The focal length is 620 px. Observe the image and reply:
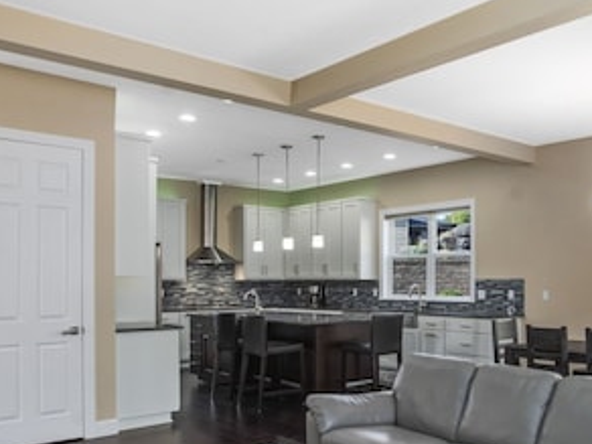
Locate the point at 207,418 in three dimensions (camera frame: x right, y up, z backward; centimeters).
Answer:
(-79, -184, -581)

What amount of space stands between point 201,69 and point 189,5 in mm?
830

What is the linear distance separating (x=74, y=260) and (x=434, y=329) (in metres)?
4.42

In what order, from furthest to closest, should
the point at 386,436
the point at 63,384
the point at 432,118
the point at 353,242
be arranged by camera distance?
the point at 353,242 > the point at 432,118 > the point at 63,384 > the point at 386,436

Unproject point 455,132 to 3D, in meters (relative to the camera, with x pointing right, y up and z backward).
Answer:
(1.67, 0.92, -6.33)

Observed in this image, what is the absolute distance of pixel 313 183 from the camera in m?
10.1

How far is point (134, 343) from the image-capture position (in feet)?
18.5

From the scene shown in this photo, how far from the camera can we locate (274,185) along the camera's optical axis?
33.9 feet

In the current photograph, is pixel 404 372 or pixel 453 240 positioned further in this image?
pixel 453 240

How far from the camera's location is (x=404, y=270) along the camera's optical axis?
8.91 m

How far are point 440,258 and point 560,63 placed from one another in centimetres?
430

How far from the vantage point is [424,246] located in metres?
8.63

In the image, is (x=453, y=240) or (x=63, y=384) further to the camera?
(x=453, y=240)

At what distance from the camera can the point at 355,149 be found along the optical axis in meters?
7.42

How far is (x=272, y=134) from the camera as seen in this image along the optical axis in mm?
6917

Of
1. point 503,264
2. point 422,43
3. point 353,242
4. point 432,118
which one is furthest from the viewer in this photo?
point 353,242

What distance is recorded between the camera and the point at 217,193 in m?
10.3

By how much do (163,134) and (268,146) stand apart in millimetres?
1154

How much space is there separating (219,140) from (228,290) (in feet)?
12.5

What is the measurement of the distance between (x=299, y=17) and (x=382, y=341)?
3.84m

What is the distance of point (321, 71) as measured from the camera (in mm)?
4886

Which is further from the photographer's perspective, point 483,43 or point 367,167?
point 367,167

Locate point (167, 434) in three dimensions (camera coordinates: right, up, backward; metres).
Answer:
(-1.03, -1.78, -5.25)
